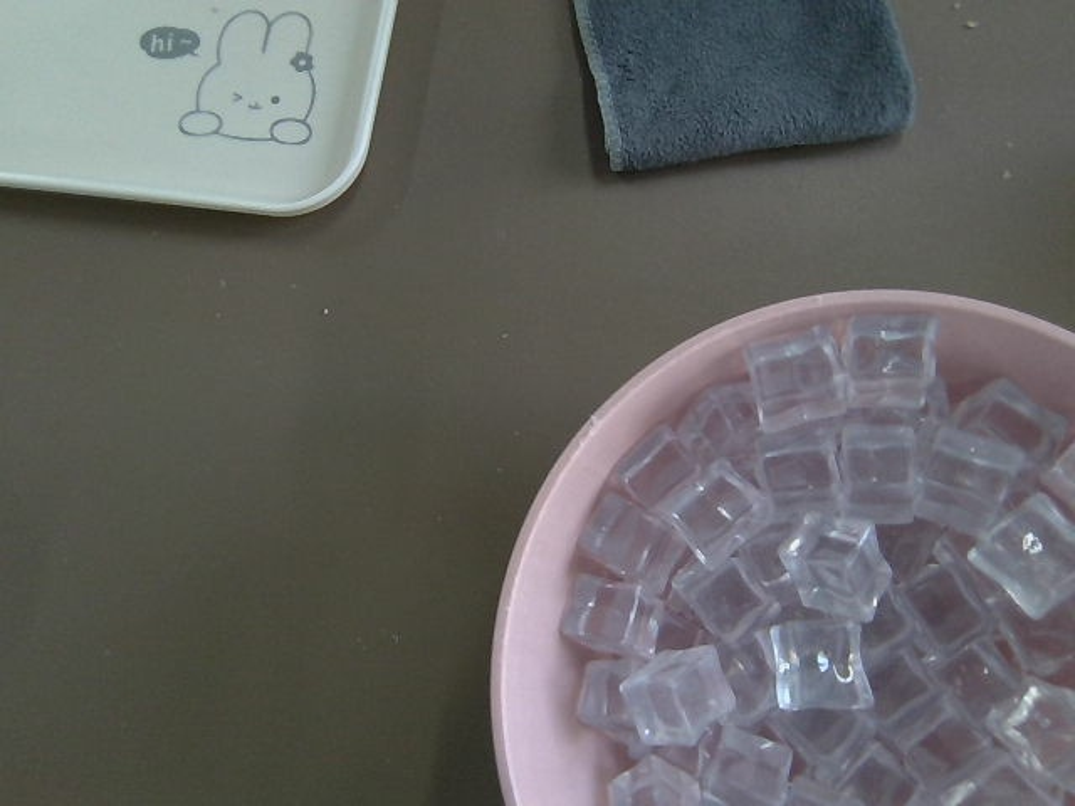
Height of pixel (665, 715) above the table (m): 0.06
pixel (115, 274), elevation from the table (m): 0.00
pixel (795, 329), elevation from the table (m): 0.09
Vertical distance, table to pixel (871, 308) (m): 0.10
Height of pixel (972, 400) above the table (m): 0.08
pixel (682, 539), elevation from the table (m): 0.06
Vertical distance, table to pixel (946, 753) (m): 0.06
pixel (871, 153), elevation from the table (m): 0.00
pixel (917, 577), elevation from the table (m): 0.06
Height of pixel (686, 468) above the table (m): 0.06
